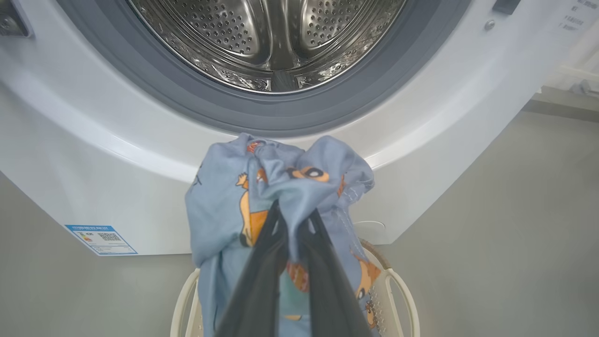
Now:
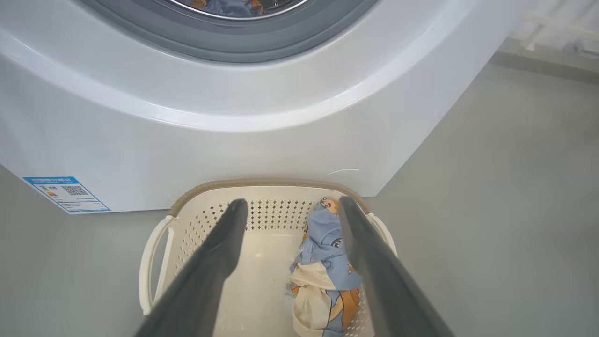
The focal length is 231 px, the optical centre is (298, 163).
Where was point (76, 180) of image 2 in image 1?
[112, 229]
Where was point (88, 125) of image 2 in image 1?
[136, 185]
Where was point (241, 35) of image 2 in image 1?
[278, 114]
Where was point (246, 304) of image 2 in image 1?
out of view
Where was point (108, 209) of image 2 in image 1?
[136, 253]
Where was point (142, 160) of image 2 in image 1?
[177, 213]
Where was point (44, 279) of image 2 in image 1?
[69, 321]
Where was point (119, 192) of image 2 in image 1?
[149, 239]
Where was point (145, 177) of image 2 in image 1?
[176, 227]
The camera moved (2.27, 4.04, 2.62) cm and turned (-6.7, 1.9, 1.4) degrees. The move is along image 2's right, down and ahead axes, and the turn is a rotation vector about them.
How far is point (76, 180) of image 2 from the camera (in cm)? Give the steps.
Same point in image 1: (112, 229)
Lens distortion: too large to triangulate
Depth by eye: about 30.6 cm
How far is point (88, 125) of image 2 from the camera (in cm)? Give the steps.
Same point in image 1: (136, 185)
Lens distortion: too large to triangulate
Depth by eye: about 23.9 cm
